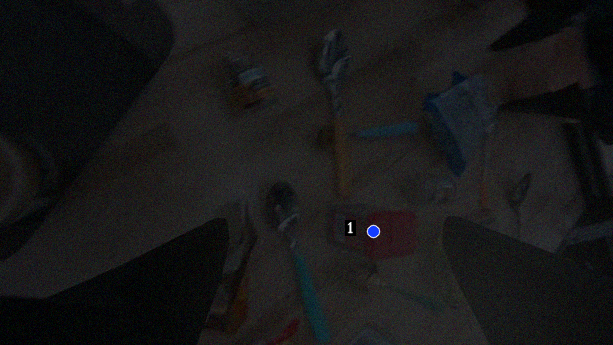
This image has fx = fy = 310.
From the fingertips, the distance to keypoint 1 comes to 0.198 m.
